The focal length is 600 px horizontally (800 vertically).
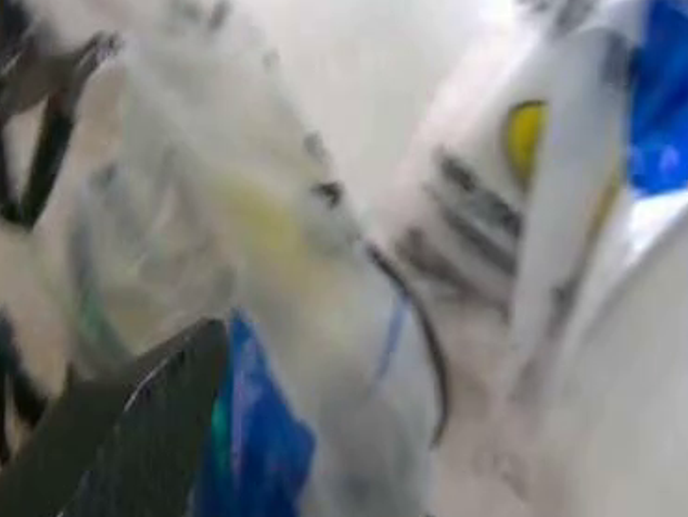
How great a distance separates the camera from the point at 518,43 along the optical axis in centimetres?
52.5

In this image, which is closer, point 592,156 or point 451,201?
point 592,156

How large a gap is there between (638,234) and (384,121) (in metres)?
0.36

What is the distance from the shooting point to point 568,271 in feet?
1.49

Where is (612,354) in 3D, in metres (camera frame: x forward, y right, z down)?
(0.494, 0.232, 0.061)

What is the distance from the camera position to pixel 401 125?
0.68 metres

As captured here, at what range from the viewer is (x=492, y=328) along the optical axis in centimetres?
54.8

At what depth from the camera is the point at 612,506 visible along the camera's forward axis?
486mm

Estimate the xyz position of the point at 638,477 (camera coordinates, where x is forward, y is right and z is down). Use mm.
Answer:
(471, 247, 137)

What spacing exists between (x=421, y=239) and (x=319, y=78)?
0.930ft

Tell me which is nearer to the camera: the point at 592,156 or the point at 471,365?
the point at 592,156

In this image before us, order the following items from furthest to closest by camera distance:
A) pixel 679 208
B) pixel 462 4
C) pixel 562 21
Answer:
1. pixel 462 4
2. pixel 562 21
3. pixel 679 208

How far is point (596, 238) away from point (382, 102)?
1.052 ft

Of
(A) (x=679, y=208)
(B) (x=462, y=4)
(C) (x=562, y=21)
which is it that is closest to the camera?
(A) (x=679, y=208)

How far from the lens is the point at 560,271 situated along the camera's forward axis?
0.45 metres

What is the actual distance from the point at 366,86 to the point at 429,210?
20.4 centimetres

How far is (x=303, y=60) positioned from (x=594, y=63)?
477 millimetres

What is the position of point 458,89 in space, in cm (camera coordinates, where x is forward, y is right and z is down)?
(57.0, 10.9, -11.9)

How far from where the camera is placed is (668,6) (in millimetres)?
369

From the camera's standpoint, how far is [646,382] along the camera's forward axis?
0.47 metres

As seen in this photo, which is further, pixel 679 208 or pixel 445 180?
pixel 445 180

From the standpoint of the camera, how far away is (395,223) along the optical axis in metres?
0.58

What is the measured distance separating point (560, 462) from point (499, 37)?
29.5 centimetres
